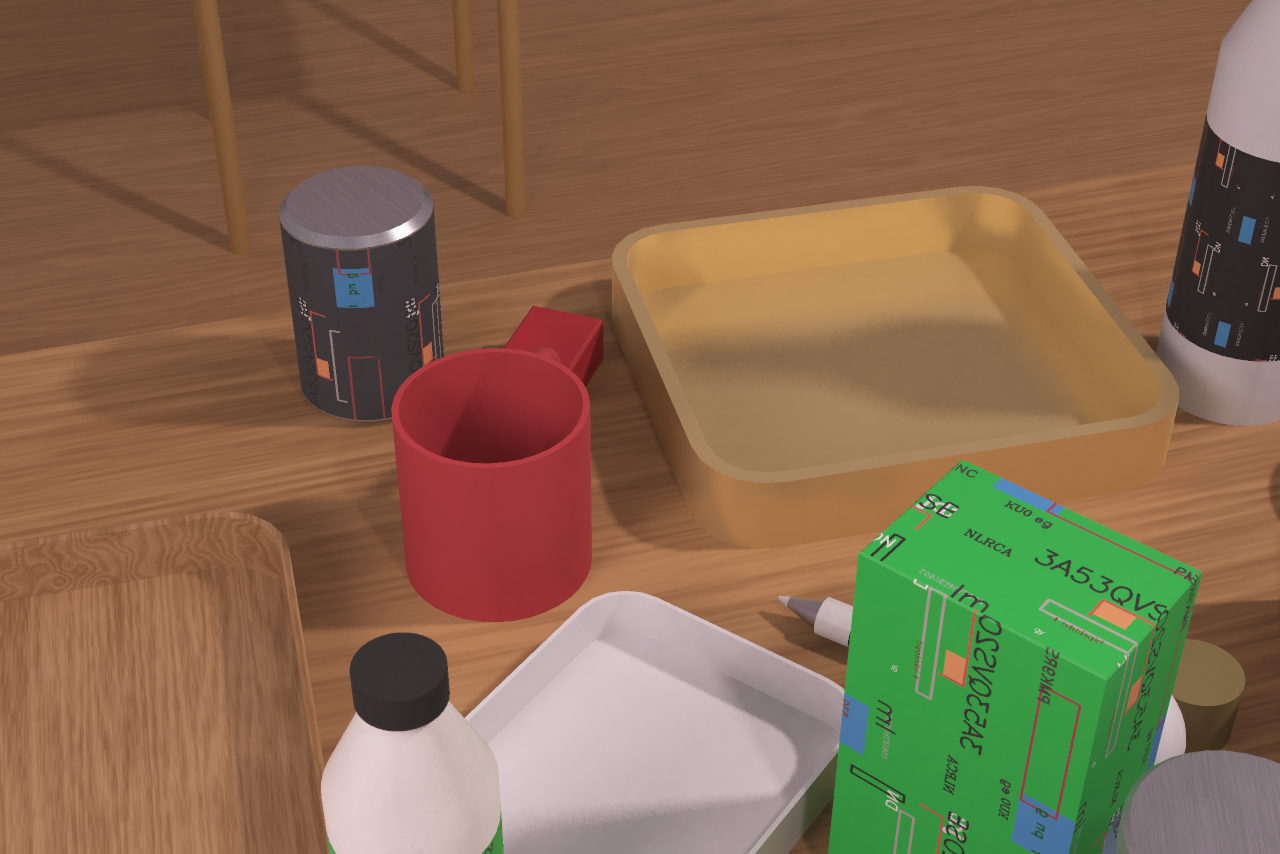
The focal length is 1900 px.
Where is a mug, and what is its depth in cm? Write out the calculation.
Position in the image: (494, 512)
Edge pixels: (489, 348), (497, 621)
Size in the image = sqrt((497 - 489)^2 + (621 - 348)^2) = 273 px
True size ≈ 12.2 cm
Depth = focal length * true size / size in the image = 1900 * 12.2 / 273 = 84.9 cm
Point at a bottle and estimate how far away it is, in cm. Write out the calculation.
Position in the image: (409, 761)
Edge pixels: (339, 743), (485, 743)
Size in the image = 485 - 339 = 146 px
True size ≈ 4.7 cm
Depth = focal length * true size / size in the image = 1900 * 4.7 / 146 = 61.2 cm
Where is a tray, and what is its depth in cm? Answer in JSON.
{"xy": [658, 738], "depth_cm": 78.4}
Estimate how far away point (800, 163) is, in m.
2.766
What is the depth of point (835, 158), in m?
2.778
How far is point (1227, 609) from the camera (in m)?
0.851
